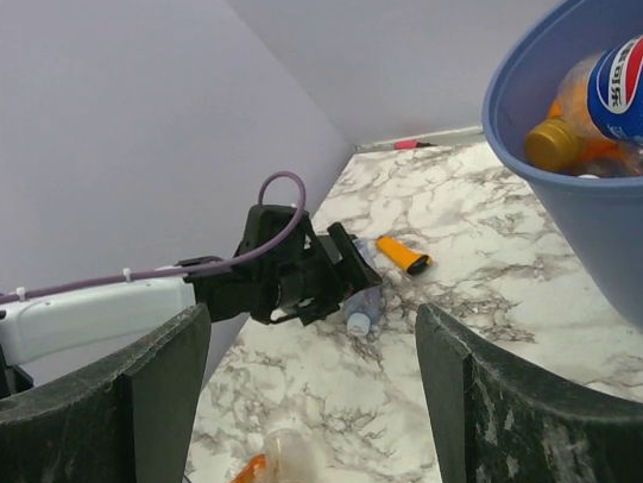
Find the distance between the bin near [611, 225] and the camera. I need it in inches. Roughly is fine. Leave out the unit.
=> 11
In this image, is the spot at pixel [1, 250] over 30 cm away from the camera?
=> yes
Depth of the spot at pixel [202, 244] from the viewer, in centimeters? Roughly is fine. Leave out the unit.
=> 90
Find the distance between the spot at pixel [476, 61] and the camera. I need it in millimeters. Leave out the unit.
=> 716
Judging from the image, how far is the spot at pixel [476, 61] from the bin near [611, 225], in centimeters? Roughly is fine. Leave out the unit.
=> 51
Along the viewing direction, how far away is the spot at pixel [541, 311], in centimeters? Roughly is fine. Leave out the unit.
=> 53
